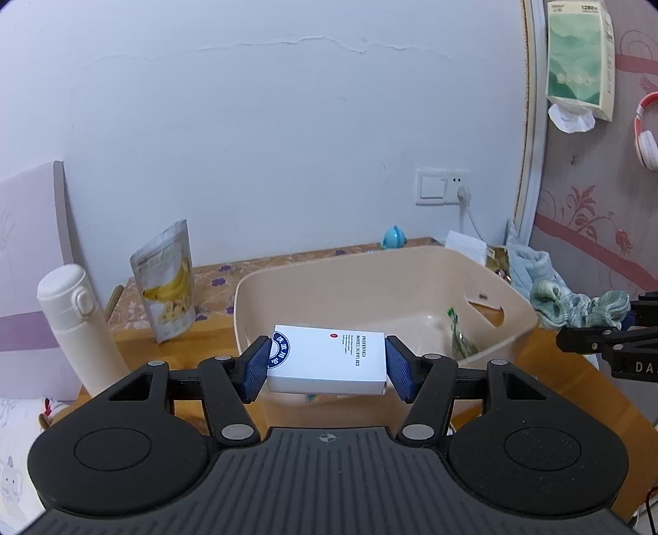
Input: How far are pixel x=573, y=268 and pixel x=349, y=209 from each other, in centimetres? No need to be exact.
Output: 67 cm
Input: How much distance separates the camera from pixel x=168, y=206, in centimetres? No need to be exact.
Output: 55 cm
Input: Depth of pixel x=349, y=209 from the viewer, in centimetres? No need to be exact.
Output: 67 cm
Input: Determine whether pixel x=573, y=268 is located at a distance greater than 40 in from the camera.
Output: no
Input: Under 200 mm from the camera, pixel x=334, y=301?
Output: no
